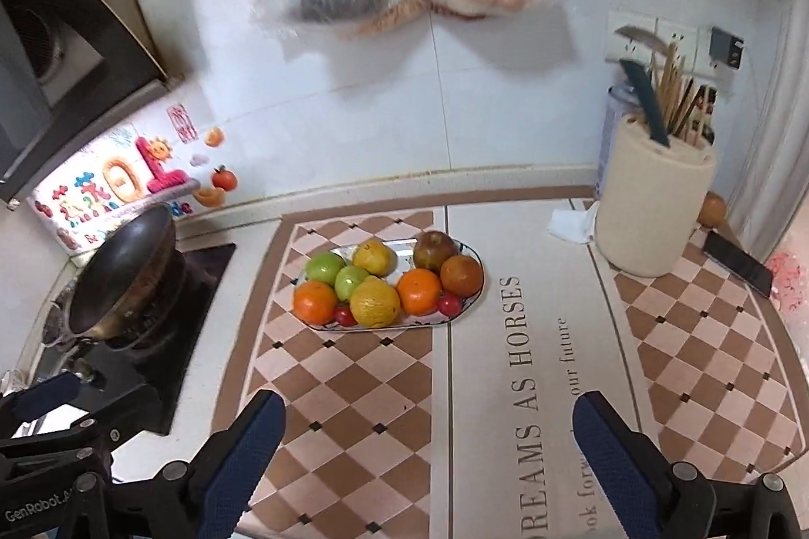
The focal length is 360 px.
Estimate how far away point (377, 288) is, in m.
0.450
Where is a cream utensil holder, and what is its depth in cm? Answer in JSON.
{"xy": [654, 204], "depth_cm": 39.7}
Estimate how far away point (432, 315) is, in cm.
49.0
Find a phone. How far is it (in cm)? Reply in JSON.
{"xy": [737, 263], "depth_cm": 46.3}
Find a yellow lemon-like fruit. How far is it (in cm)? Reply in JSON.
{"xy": [375, 302], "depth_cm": 44.2}
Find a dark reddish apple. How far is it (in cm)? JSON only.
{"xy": [435, 248], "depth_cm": 49.5}
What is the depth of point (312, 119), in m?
0.549
